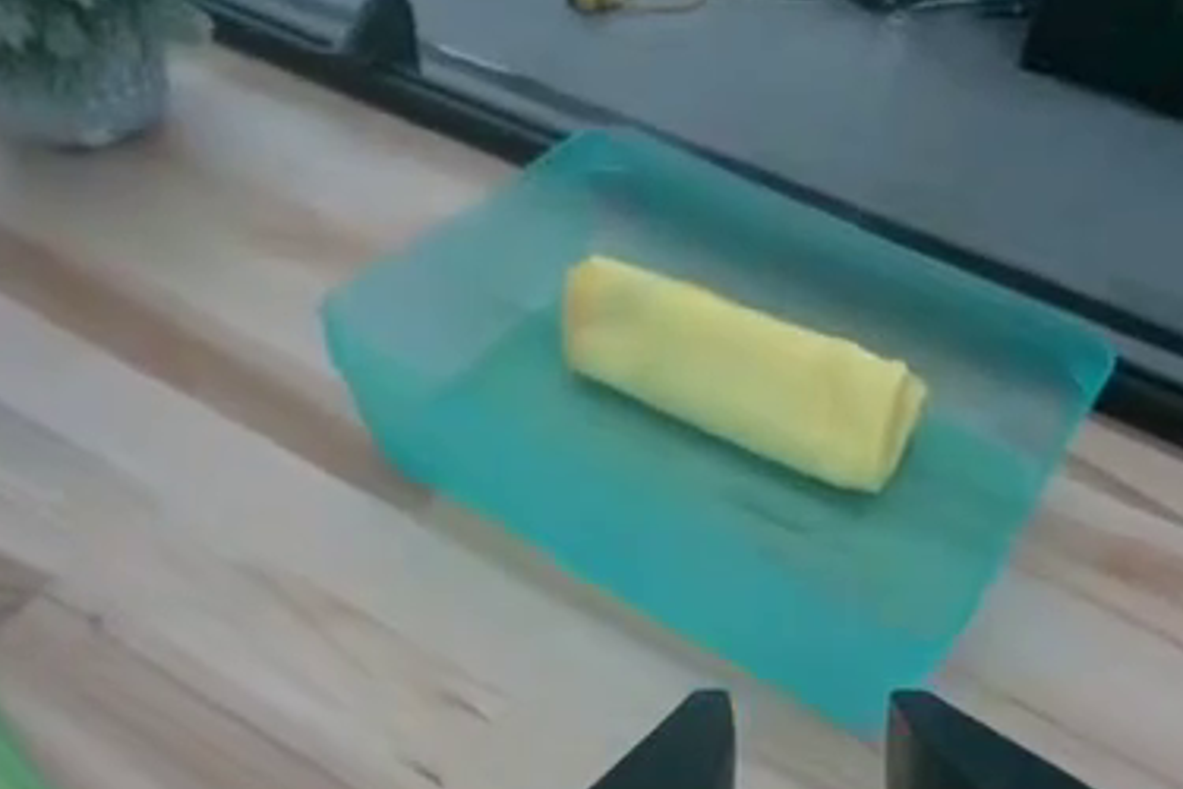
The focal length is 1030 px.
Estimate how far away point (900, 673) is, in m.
0.329
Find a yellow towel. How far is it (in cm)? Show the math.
Position in the image: (765, 383)
Endpoints: (565, 299), (906, 440)
Span in pixels = sqrt((906 - 565)**2 + (440 - 299)**2) = 369 px
Physical span ~ 15.4 cm
Depth = focal length * physical span / span in pixels = 1030 * 15.4 / 369 = 43.0 cm
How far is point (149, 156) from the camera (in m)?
0.532
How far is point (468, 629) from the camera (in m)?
0.367
